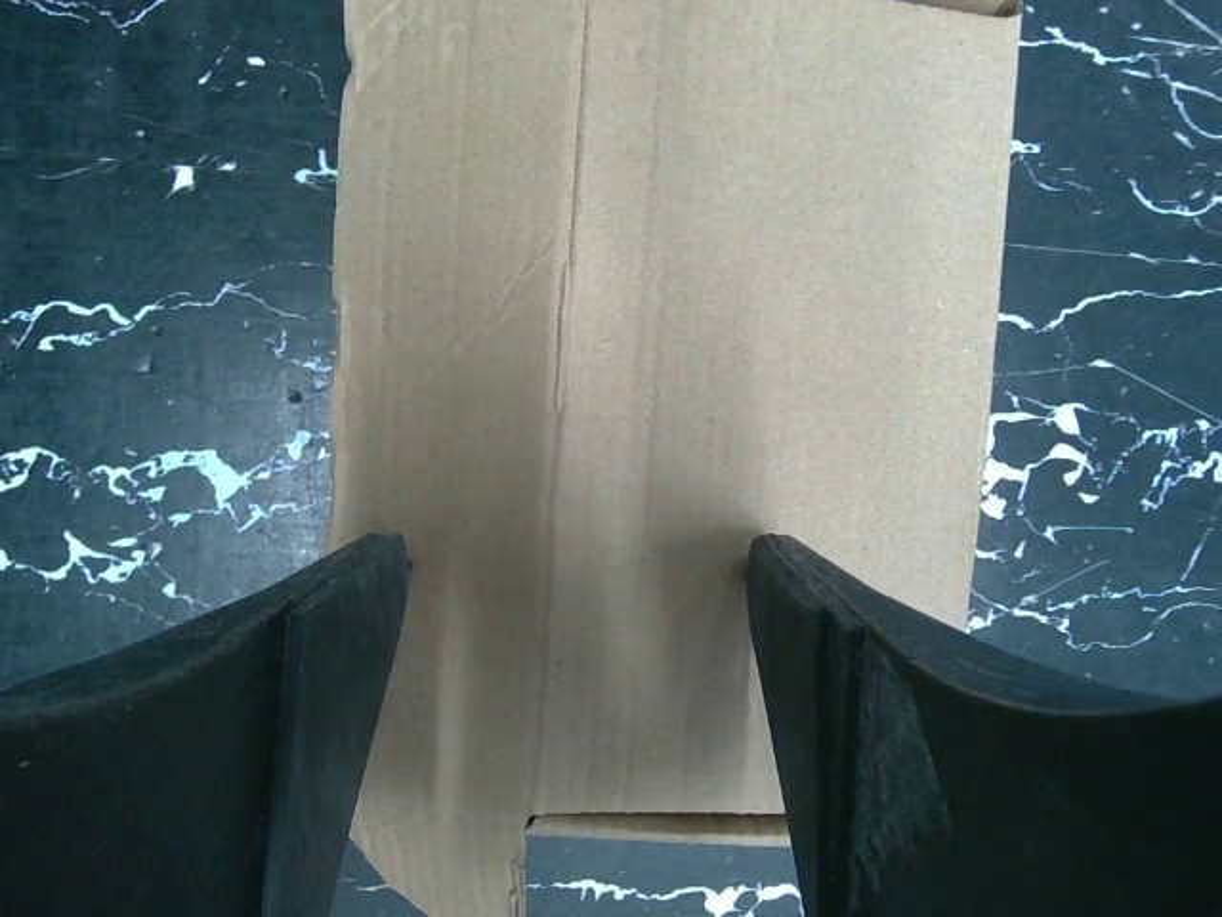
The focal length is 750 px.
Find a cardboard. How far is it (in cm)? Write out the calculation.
Location: (669, 249)
Opposite edges: (337, 451), (979, 465)
Size in pixels = sqrt((979 - 337)^2 + (465 - 451)^2) = 642 px
Real size ≈ 13.4 cm
Depth = focal length * real size / size in pixels = 750 * 13.4 / 642 = 15.7 cm
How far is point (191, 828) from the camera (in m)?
0.074
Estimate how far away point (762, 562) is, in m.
0.142
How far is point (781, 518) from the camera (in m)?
0.154
